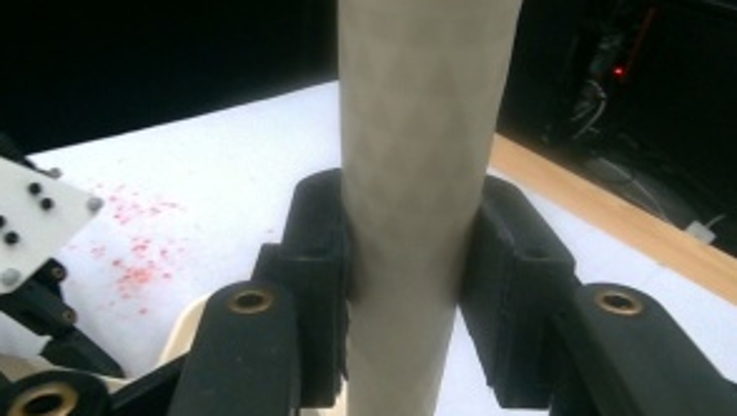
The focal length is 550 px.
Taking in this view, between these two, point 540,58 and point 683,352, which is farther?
point 540,58

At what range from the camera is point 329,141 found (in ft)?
1.726

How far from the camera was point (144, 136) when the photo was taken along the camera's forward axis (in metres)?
0.495

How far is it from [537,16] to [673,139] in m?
0.615

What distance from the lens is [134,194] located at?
423mm

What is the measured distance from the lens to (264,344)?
6.3 centimetres

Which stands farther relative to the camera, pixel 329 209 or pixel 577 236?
pixel 577 236

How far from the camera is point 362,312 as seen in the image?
3.78 inches

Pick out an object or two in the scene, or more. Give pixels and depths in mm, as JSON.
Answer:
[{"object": "brush", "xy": [417, 211], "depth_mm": 80}]

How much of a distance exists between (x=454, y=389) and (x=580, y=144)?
179.6 centimetres

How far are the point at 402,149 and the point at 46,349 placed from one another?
0.846ft

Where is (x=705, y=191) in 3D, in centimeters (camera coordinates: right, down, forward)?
(105.0, -5.1, 170.9)

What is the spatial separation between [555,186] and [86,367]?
438 mm

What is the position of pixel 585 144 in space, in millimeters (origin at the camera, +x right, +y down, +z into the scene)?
(767, -227, 1940)

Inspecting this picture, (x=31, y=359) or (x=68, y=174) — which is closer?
(x=31, y=359)

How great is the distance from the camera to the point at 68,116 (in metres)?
1.098

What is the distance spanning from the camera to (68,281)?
34.0 cm

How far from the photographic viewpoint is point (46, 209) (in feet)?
0.651
